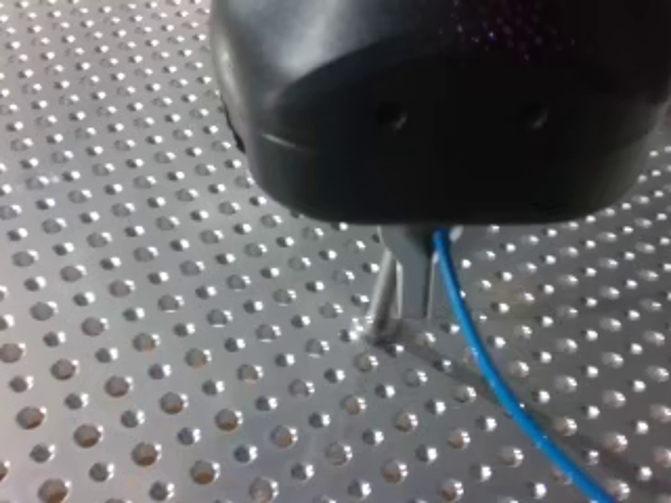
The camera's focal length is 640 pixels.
- distance from the surface at column 160, row 336 to the surface at column 661, row 166: 300 millimeters.
- lens-to-surface at column 661, row 166 distance: 371 millimeters.
- depth order the surface at column 158, row 338 vs the surface at column 231, row 476 - farther: The surface at column 158, row 338.
- the surface at column 160, row 336 camera distance: 245 millimeters.
- the surface at column 66, row 86 / the surface at column 158, row 338 distance: 171 millimeters.
- estimated depth of the surface at column 332, row 390: 238 millimeters.
- the surface at column 61, row 97 depth from viewpoint: 336 millimeters.
